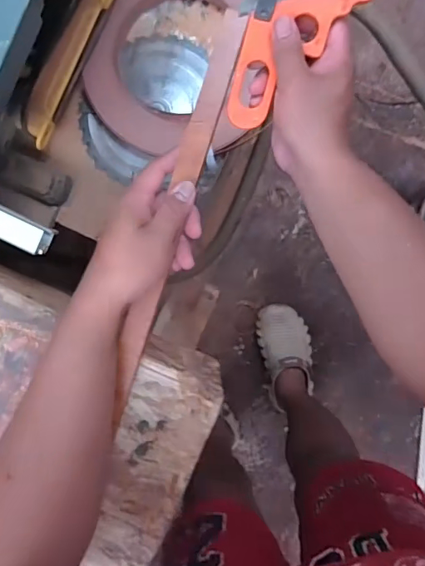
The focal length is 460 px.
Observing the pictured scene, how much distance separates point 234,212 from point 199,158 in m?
0.870

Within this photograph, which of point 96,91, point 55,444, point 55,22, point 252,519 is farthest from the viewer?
point 252,519

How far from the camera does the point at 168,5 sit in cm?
65.8

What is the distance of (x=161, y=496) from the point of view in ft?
1.407

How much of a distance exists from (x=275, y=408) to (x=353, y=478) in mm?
583

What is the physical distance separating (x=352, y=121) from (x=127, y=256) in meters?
1.084

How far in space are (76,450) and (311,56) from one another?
366mm

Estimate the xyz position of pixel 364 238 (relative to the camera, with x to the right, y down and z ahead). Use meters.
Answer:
(0.113, -0.037, 0.370)

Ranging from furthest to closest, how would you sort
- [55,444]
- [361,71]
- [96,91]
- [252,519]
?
1. [361,71]
2. [252,519]
3. [96,91]
4. [55,444]

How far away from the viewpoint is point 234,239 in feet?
4.141

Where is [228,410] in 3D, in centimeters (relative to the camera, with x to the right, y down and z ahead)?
(3.0, 31.9, 125.8)

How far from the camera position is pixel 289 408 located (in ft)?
3.835

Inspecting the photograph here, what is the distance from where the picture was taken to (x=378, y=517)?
598 mm

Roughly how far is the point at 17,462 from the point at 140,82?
55.2cm

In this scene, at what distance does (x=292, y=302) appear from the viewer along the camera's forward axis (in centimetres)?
130.1

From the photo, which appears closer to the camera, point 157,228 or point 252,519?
point 157,228

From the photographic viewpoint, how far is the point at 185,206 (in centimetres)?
37.8

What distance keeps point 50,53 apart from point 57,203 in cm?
21.5

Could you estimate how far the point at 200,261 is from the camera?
4.024 feet

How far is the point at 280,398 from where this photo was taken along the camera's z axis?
47.42 inches

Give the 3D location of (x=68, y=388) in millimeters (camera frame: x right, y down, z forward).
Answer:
(-110, 78, 349)

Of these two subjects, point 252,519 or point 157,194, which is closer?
point 157,194
